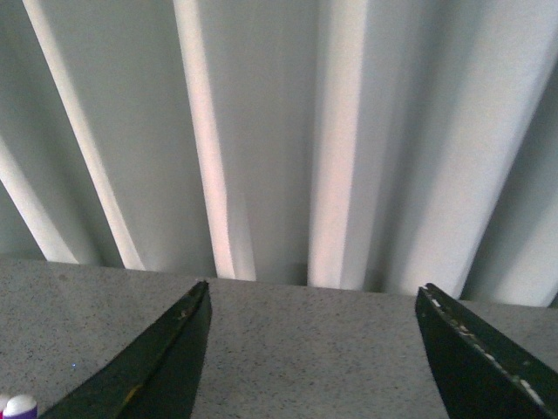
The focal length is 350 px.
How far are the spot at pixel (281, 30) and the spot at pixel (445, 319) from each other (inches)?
11.7 in
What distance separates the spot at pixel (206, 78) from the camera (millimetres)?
300 mm
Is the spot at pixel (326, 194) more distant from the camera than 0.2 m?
yep
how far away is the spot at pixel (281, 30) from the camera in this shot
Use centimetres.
30.8 cm
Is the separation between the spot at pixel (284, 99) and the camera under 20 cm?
nope
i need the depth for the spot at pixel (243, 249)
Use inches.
17.3 in
